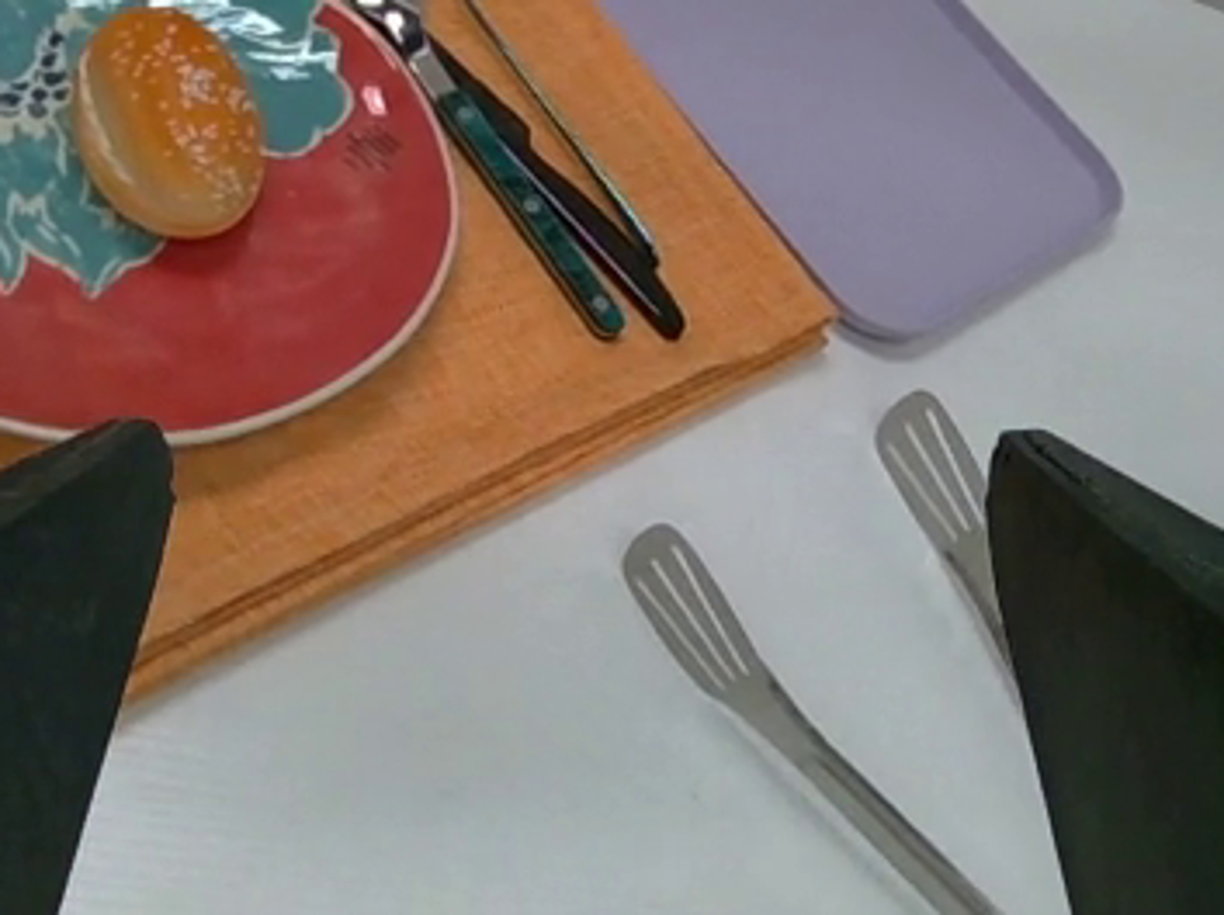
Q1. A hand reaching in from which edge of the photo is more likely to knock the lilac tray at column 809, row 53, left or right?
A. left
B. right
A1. B

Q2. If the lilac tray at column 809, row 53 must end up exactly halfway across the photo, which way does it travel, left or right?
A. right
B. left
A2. B

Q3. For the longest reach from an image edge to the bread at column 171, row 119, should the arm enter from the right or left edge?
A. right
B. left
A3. A

